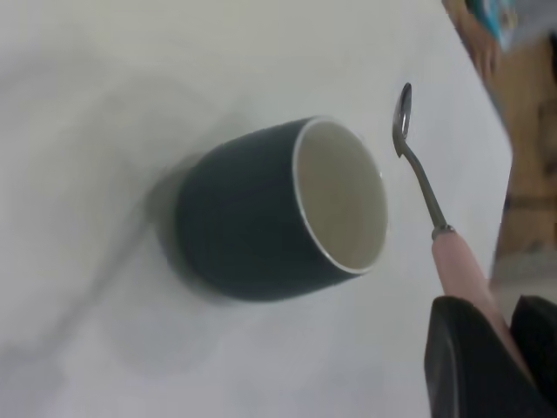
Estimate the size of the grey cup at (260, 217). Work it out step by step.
True size ≈ 12.0 cm
Opposite edges: (177, 241), (383, 184)
Apparent size = √((383 - 177)² + (241 - 184)²) = 214 px
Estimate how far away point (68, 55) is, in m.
0.280
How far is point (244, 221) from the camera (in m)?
0.258
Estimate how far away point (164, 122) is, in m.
0.316
